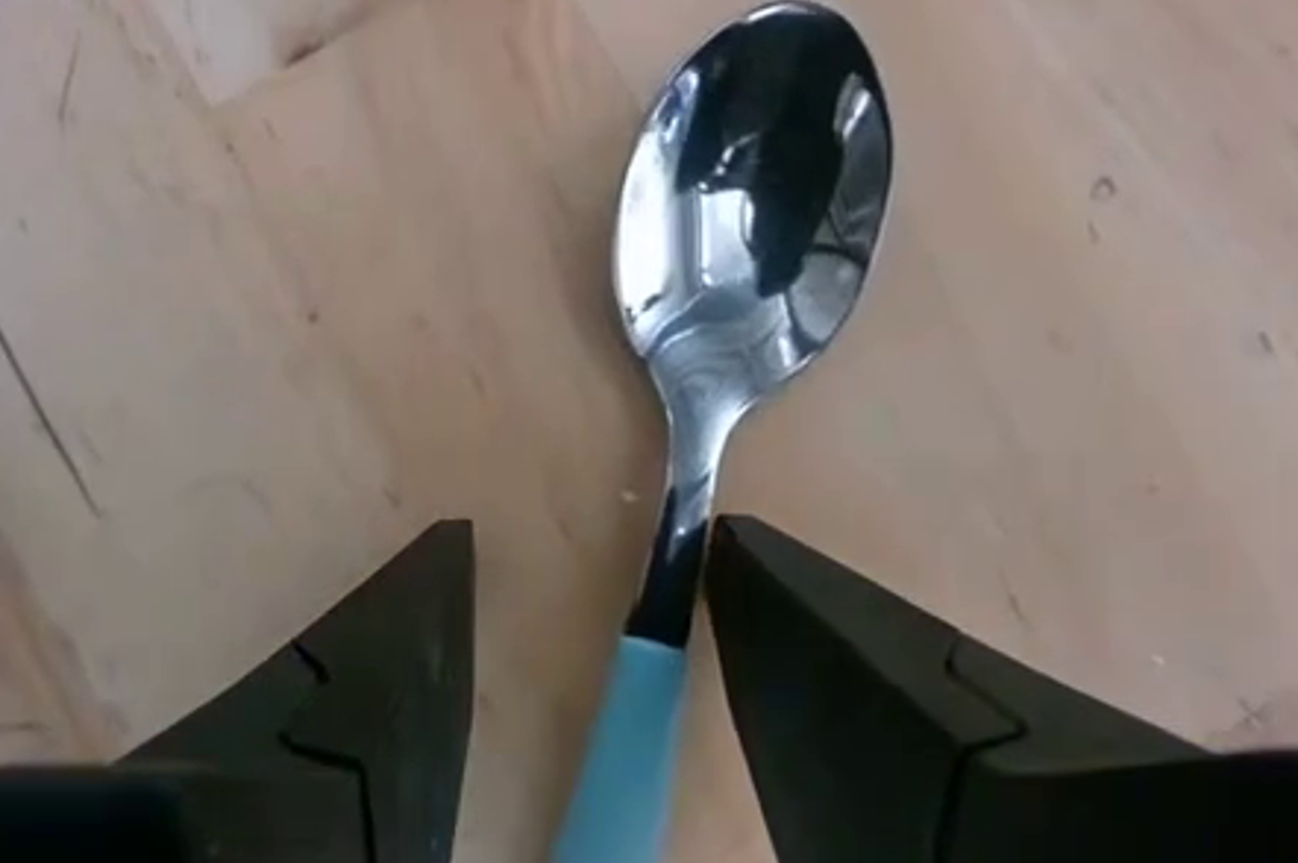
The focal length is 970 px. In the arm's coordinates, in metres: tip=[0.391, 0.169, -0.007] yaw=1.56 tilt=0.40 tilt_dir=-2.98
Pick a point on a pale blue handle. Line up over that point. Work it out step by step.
Pale blue handle: at (606, 855)
Going straight down, the gripper lands at: (613, 577)
Offset right in the picture ≈ -0.001 m
Offset up in the picture ≈ -0.028 m
Picture right, in the arm's axes = (cos(yaw), sin(yaw)) = (cos(1.56), sin(1.56)) = (0.011, 1.000)
Picture up, in the arm's axes = (-sin(yaw), cos(yaw)) = (-1.000, 0.011)
Move = offset right · picture right + offset up · picture up = -0.001 · (0.011, 1.000) + (-0.028) · (-1.000, 0.011) = (0.028, -0.001) m
Target = tip + move = (0.391, 0.169) + (0.028, -0.001) = (0.419, 0.168) m
Distance to move = √(0.028² + (-0.001)²) = 0.028 m
Lined up to begin with (within 0.02 m)? 0.028 ≥ 0.02, so no
